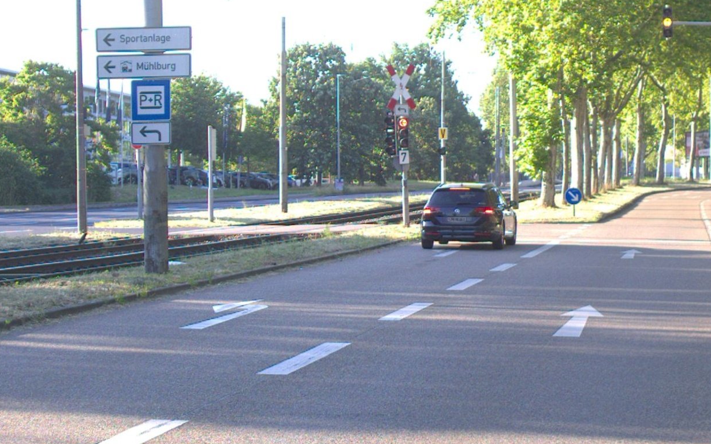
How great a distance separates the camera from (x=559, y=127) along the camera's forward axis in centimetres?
7896

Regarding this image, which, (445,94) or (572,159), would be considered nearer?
(445,94)

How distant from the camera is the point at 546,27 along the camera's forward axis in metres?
74.4

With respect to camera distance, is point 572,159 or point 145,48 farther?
point 572,159

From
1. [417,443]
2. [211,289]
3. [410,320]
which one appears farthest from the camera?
[211,289]

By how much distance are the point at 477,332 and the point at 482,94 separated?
34.8 m

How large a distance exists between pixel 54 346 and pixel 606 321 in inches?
257

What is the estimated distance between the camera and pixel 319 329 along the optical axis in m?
19.8

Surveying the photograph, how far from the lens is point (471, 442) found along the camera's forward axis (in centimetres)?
1152

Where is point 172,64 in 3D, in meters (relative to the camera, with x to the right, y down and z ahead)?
(-2.62, -2.23, 28.32)

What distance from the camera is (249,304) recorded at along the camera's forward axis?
23445mm

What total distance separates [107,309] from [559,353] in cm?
646

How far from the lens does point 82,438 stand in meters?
11.4

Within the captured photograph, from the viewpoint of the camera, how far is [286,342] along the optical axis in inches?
722

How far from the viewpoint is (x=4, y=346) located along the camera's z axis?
57.4 ft

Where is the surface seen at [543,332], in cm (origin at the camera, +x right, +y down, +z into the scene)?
(186, 109, 1965)

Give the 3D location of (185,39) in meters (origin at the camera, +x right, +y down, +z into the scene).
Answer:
(-2.44, -2.59, 28.29)

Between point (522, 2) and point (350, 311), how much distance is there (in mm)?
53142

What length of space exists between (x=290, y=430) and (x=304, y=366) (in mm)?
4016

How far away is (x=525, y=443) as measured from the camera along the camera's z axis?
11.4 m

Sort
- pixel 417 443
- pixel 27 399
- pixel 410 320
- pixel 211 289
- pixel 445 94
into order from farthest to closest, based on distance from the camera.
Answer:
pixel 445 94
pixel 211 289
pixel 410 320
pixel 27 399
pixel 417 443

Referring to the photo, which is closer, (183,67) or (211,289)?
(211,289)

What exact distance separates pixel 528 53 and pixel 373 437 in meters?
68.9
